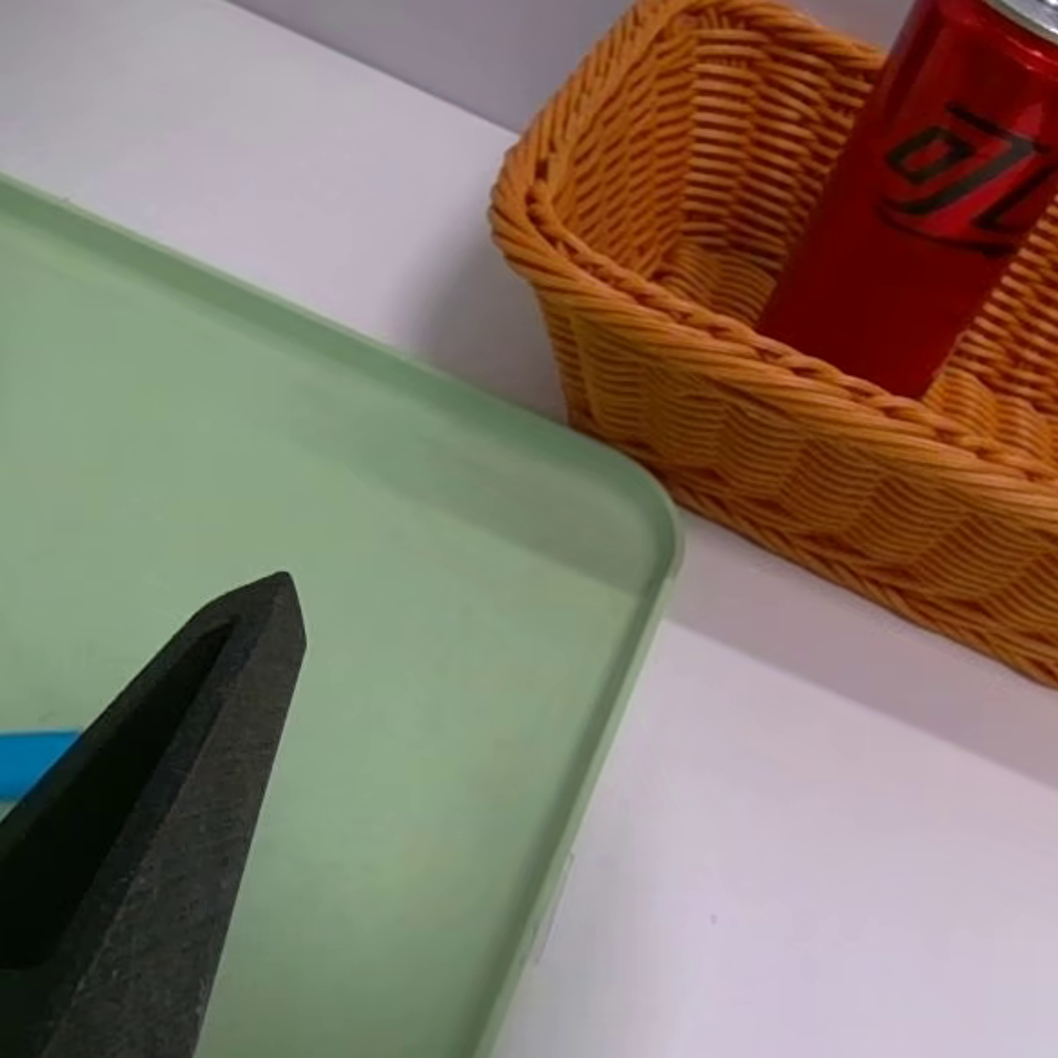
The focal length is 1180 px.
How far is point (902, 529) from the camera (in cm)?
33.6
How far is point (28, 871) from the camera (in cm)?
8.1
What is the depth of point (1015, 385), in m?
0.448
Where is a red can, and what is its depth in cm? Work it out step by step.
Position in the image: (1002, 75)
Edge pixels: (855, 125), (1037, 217)
Size in the image = √((1037 − 855)² + (217 − 125)²) = 204 px
Actual size ≈ 5.2 cm
Distance from the camera = focal length × actual size / size in the image = 1180 × 5.2 / 204 = 30.1 cm
